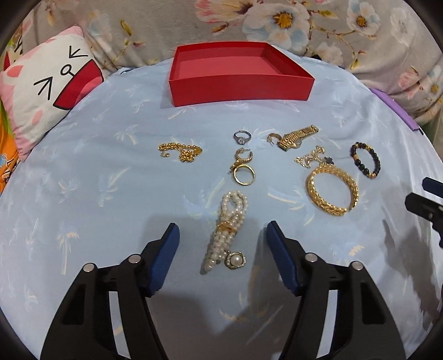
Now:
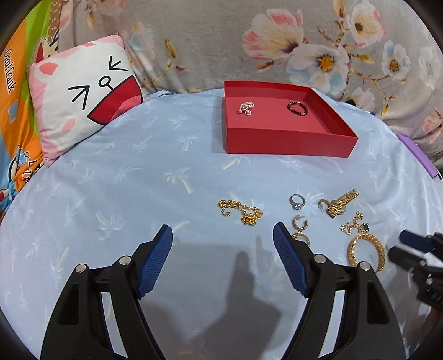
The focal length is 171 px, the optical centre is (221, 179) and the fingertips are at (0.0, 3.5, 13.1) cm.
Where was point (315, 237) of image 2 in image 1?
[263, 169]
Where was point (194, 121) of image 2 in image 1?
[148, 86]
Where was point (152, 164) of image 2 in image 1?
[106, 129]
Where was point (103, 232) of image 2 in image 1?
[63, 195]
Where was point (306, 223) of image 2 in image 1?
[250, 155]
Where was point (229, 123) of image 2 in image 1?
[174, 77]
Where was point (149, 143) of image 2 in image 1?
[106, 114]
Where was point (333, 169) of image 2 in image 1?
[287, 109]
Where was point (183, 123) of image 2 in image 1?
[137, 91]
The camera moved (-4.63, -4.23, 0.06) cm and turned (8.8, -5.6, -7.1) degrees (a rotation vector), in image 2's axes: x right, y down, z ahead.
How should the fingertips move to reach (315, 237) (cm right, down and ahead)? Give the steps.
Same point in image 1: (263, 169)
Lens distortion: too large to triangulate
Estimated depth ≈ 15.6 cm
Right of the camera ≈ 10.1 cm
Down from the camera ≈ 6.3 cm
Offset = (right, down, depth) − fingertips = (10.1, 6.3, 15.6) − (0.0, 3.5, 13.1) = (10.1, 2.8, 2.5) cm
Between the fingers? no
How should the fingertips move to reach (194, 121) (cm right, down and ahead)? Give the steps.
Same point in image 1: (148, 86)
Lens distortion: too large to triangulate
Estimated depth ≈ 33.9 cm
Right of the camera ≈ -5.6 cm
Down from the camera ≈ -12.2 cm
Offset = (right, down, depth) − fingertips = (-5.6, -12.2, 33.9) − (0.0, 3.5, 13.1) = (-5.6, -15.7, 20.8) cm
Between the fingers? no
